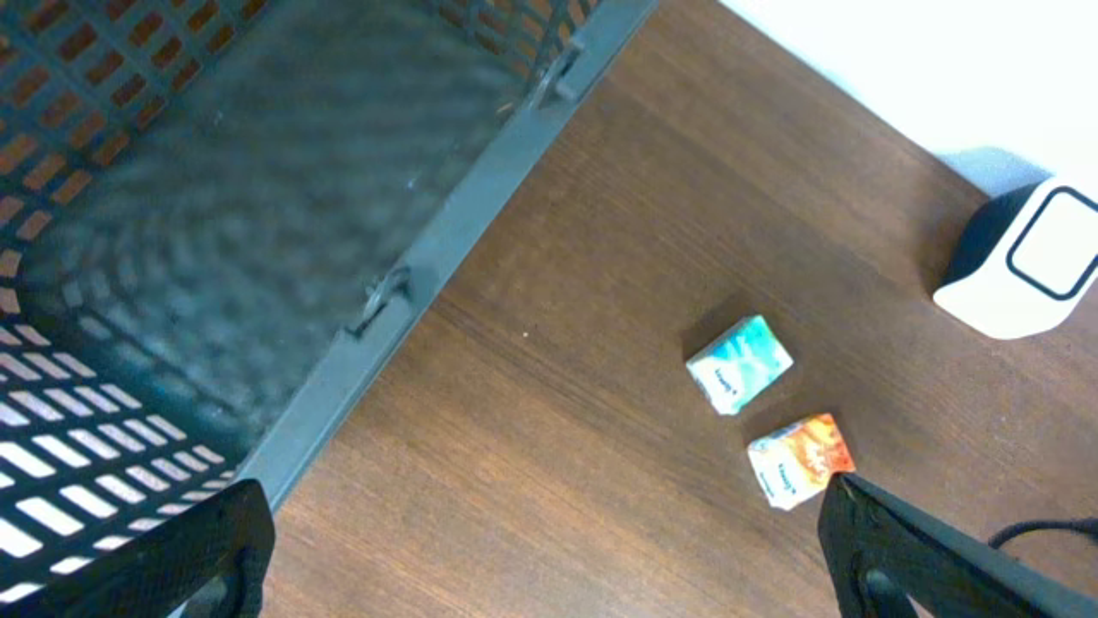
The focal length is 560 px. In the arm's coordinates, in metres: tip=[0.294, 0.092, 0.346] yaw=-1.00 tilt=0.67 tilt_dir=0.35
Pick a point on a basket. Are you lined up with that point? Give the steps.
Basket: at (237, 241)
Going straight down, the gripper lands at: (471, 436)
Error right in the image ≈ -0.180 m
Error up in the image ≈ 0.140 m
Image right, in the arm's axes = (cos(yaw), sin(yaw)) = (cos(-1.00), sin(-1.00)) = (0.540, -0.841)
Image up, in the arm's axes = (-sin(yaw), cos(yaw)) = (0.841, 0.540)
Move = error right * image right + error up * image up = -0.180 * (0.540, -0.841) + 0.140 * (0.841, 0.540) = (0.021, 0.227) m
Goal = tip + move = (0.294, 0.092) + (0.021, 0.227) = (0.315, 0.319) m
Distance to move = sqrt(0.021^2 + 0.227^2) = 0.228 m
Lined up (within 0.02 m)? 0.228 >= 0.02, so no
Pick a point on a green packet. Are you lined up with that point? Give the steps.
Green packet: at (745, 359)
Going straight down, the gripper lands at: (471, 436)
Error right in the image ≈ 0.221 m
Error up in the image ≈ 0.065 m
Image right, in the arm's axes = (cos(yaw), sin(yaw)) = (cos(-1.00), sin(-1.00)) = (0.540, -0.841)
Image up, in the arm's axes = (-sin(yaw), cos(yaw)) = (0.841, 0.540)
Move = error right * image right + error up * image up = 0.221 * (0.540, -0.841) + 0.065 * (0.841, 0.540) = (0.174, -0.151) m
Goal = tip + move = (0.294, 0.092) + (0.174, -0.151) = (0.468, -0.059) m
Distance to move = sqrt(0.174^2 + (-0.151)^2) = 0.230 m
Lined up (within 0.02 m)? 0.230 >= 0.02, so no
